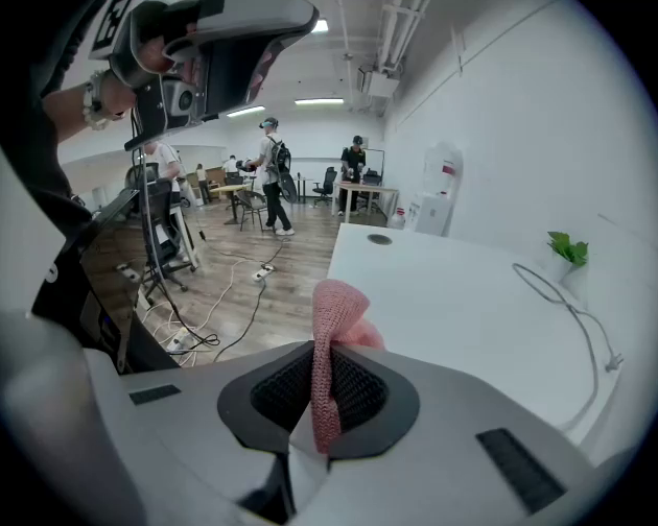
- Is the surface at x=229, y=177 more remote from the camera than the surface at x=253, y=145? Reply YES or NO.
- NO.
- Which has the larger distance to the camera, the surface at x=280, y=339 or the surface at x=215, y=136?
- The surface at x=215, y=136.
- what is distance of the surface at x=359, y=120 to the camera
- Roughly 383cm.
